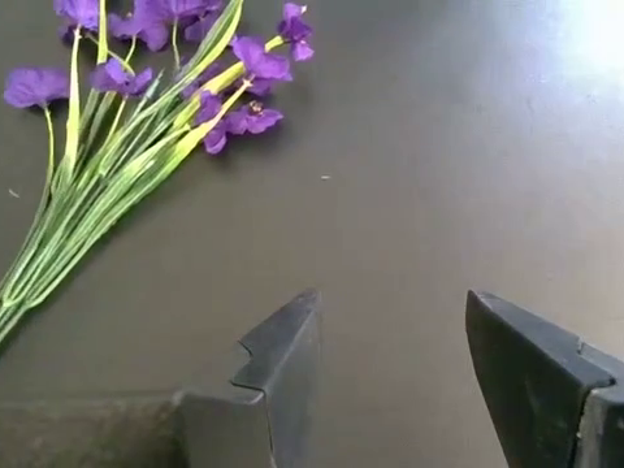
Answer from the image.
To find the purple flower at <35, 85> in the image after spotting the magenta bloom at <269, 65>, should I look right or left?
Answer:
Left
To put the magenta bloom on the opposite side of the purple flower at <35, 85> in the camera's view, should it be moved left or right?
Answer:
Left
